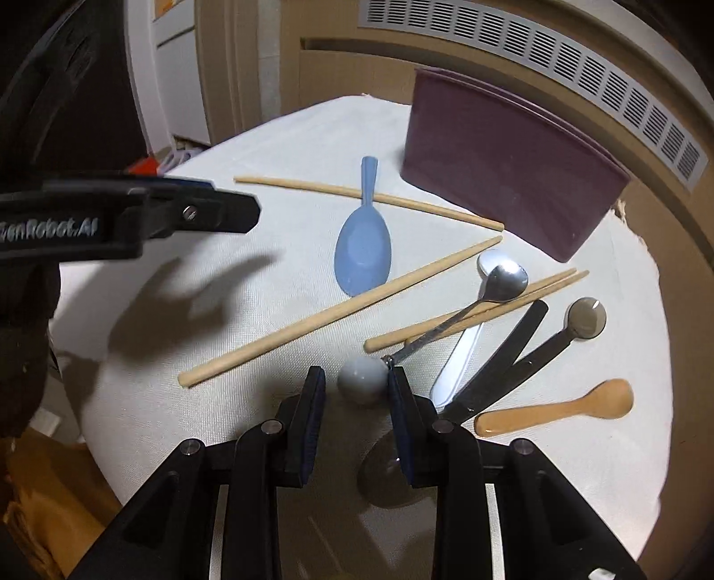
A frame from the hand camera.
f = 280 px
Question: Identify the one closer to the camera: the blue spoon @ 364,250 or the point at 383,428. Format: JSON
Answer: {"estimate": "point at 383,428"}

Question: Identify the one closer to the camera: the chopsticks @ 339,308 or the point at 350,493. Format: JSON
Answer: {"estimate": "point at 350,493"}

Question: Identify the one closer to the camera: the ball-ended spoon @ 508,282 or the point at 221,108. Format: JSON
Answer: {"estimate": "ball-ended spoon @ 508,282"}

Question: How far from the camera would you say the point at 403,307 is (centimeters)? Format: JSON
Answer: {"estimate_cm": 15.1}

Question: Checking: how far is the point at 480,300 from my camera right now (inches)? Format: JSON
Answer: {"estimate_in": 6.0}

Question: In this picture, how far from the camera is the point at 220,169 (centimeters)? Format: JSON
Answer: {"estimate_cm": 22.2}

